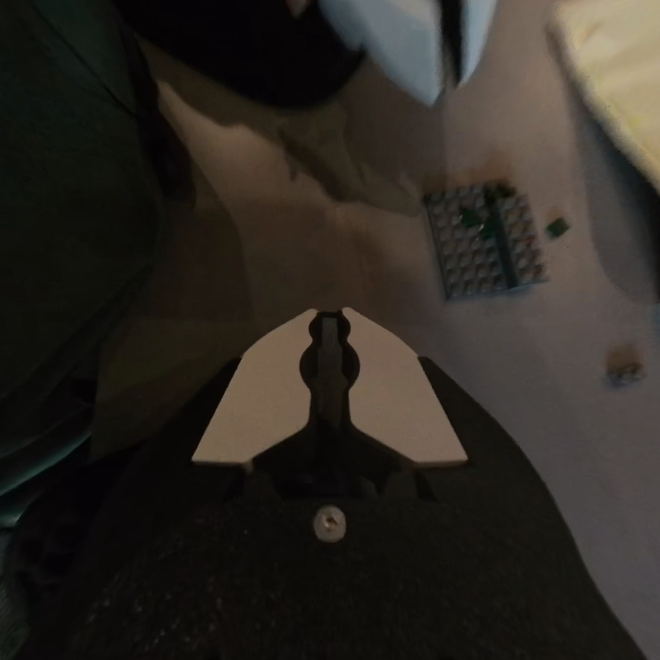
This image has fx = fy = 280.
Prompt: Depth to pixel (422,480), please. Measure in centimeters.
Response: Its depth is about 6.1 centimeters.

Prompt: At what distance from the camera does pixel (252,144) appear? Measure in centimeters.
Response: Somewhere near 17.6 centimeters.

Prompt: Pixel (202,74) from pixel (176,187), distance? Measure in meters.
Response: Somewhere around 0.080 meters.

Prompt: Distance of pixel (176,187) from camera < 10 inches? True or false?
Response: true

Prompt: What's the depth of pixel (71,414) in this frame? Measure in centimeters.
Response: Approximately 15.5 centimeters.

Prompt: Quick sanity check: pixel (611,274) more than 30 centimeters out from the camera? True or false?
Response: false

